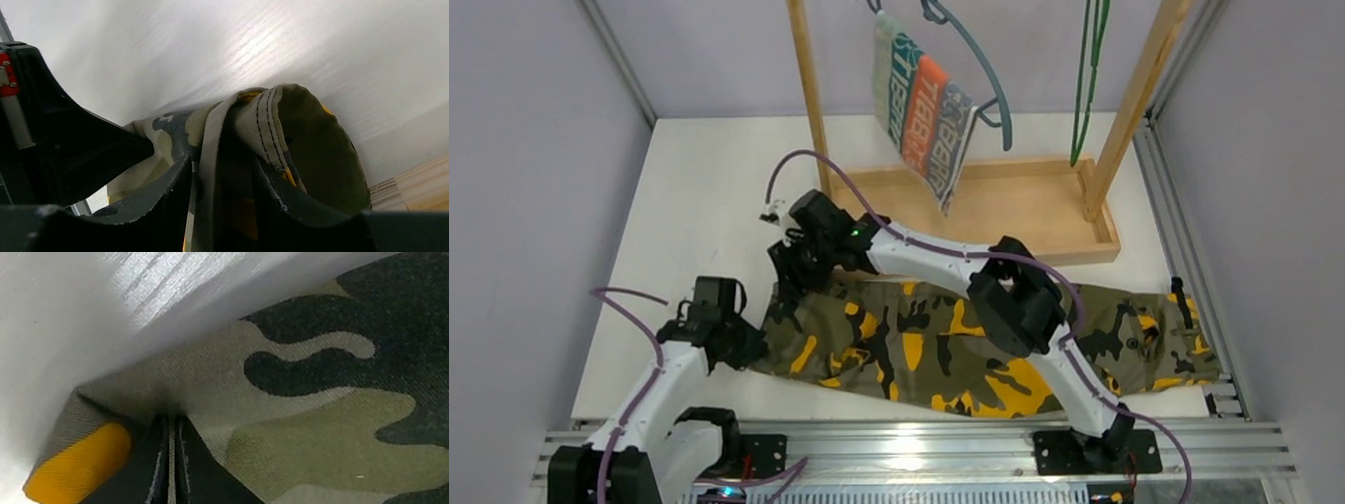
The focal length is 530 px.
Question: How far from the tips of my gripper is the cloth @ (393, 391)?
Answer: 0.061 meters

